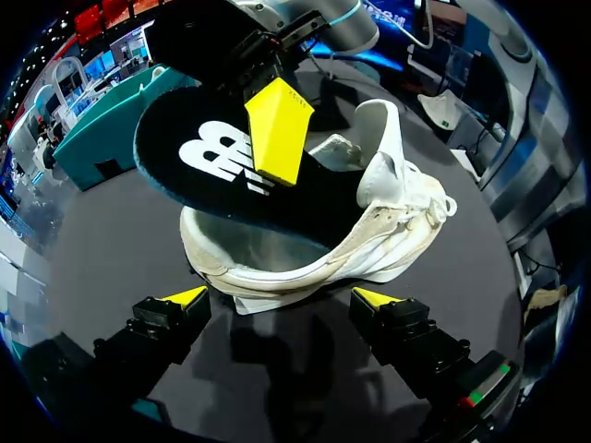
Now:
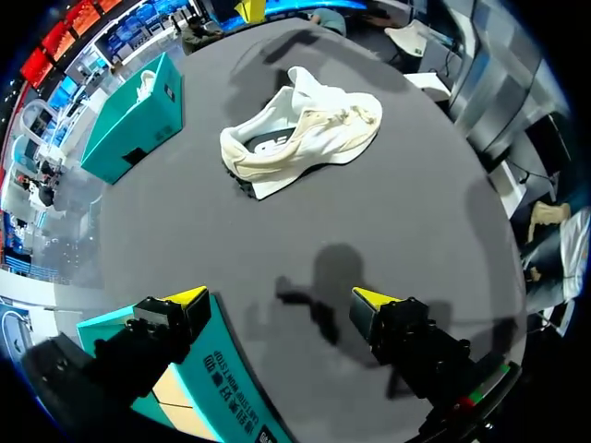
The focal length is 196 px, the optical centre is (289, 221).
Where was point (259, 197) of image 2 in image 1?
[240, 311]
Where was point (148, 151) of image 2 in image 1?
[125, 168]
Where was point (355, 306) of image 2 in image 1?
on the gripper
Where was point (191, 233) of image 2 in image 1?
hidden
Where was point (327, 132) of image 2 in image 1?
[385, 243]
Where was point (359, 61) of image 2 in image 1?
[407, 125]
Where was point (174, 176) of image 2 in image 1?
[136, 220]
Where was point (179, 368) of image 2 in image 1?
out of view
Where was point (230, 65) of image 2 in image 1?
hidden
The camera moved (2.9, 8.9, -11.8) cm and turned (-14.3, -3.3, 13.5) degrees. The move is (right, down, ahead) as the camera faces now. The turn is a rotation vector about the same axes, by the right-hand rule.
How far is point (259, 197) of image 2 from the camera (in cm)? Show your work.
In image 1: (240, 311)
Lens distortion: too large to triangulate
Estimated depth ≈ 30.6 cm
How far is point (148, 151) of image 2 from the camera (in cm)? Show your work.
In image 1: (125, 168)
Lens distortion: too large to triangulate
Estimated depth ≈ 39.3 cm
